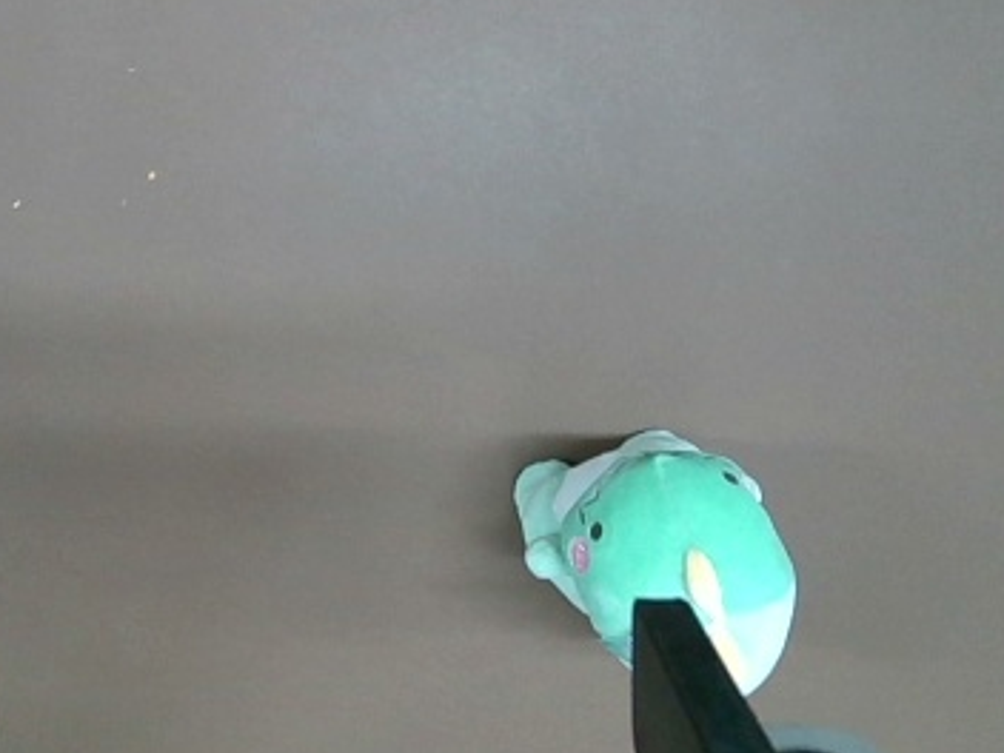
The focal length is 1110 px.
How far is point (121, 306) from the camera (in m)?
0.655
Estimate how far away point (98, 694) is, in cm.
66.5
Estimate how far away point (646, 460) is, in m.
0.522
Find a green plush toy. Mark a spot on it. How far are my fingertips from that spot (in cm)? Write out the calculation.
Where the fingertips would meet: pixel (308, 623), depth ≈ 16.4 cm
Green plush toy: pixel (663, 517), depth ≈ 49.8 cm
Forward = object depth - fingertip depth = 49.8 - 16.4 = 33.4 cm
Right of the fingertips ≈ 13.8 cm
Down from the fingertips ≈ 7.4 cm
Total distance = sqrt(forward^2 + right^2 + down^2) = sqrt(33.4^2 + 13.8^2 + 7.4^2) = 36.9 cm
